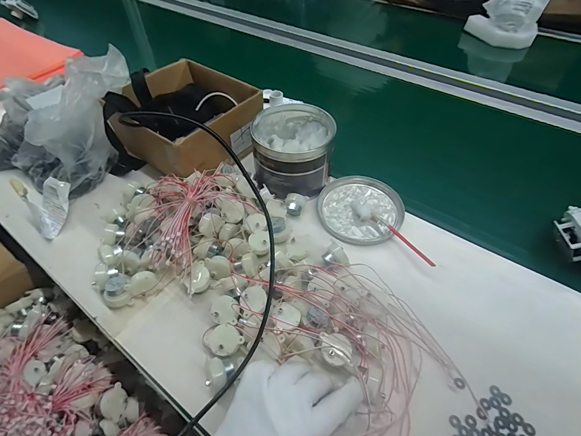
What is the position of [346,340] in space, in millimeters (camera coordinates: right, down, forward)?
(61, 134, 345)

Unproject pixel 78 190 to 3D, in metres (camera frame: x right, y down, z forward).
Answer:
(-0.339, -0.045, 0.492)

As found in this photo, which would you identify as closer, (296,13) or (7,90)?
(7,90)

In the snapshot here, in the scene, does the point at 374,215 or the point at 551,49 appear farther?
the point at 551,49

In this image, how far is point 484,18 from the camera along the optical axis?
86.8 cm

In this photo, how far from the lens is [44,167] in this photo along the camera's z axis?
0.51m

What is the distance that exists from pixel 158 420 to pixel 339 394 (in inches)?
10.82

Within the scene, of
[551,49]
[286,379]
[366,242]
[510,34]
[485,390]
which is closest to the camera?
[286,379]

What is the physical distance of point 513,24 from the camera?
816 mm

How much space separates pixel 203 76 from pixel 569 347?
67.1cm

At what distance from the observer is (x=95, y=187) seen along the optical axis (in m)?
0.52

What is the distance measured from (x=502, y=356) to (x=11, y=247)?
0.70 metres

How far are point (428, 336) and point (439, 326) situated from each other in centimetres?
3.3

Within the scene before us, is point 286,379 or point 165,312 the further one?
point 165,312

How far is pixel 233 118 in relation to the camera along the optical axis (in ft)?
1.60

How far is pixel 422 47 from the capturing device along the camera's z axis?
1.31 meters

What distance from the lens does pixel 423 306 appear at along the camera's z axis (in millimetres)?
395

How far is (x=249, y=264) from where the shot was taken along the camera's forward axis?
1.302ft

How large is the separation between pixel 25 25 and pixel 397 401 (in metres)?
1.49

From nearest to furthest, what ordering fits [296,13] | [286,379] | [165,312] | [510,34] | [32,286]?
1. [286,379]
2. [165,312]
3. [32,286]
4. [510,34]
5. [296,13]

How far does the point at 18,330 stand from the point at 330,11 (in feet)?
5.09

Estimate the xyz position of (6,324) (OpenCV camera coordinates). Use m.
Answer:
(-0.428, 0.160, 0.466)

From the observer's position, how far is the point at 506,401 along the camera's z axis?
327mm
